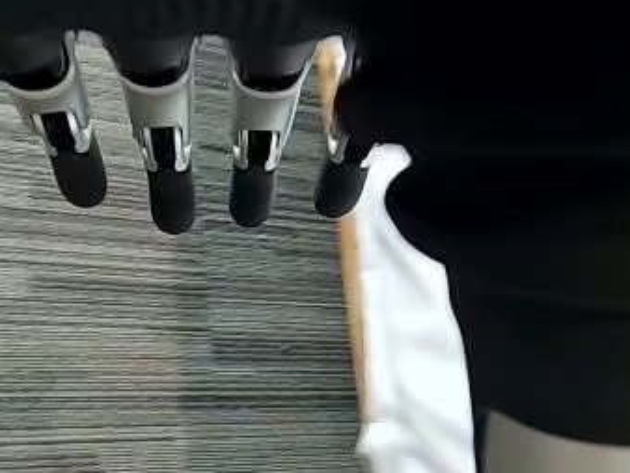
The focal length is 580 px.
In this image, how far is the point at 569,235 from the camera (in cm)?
6.0

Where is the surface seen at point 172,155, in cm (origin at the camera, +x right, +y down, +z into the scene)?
(-4.3, -2.4, 17.8)

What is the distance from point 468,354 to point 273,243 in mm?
737

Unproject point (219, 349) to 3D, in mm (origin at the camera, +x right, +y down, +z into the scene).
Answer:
(-122, 143, 723)

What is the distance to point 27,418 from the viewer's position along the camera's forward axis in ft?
1.962

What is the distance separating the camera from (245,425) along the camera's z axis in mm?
701

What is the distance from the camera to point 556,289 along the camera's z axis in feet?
0.205

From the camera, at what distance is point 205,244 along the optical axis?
2.513 ft

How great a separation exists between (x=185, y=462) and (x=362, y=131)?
0.666 m

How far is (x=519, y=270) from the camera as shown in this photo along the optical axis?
0.209 feet

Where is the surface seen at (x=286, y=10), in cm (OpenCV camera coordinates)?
(-0.4, -2.5, 7.3)

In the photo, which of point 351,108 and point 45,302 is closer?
point 351,108

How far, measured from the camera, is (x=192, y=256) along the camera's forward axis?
75.3 cm

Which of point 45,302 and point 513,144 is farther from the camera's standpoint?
point 45,302

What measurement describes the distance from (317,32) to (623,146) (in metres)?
0.036

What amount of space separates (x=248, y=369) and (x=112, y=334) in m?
0.178

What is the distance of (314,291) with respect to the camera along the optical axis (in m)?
0.811

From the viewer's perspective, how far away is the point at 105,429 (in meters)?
0.628

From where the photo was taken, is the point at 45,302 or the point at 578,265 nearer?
the point at 578,265

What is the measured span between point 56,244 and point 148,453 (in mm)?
274
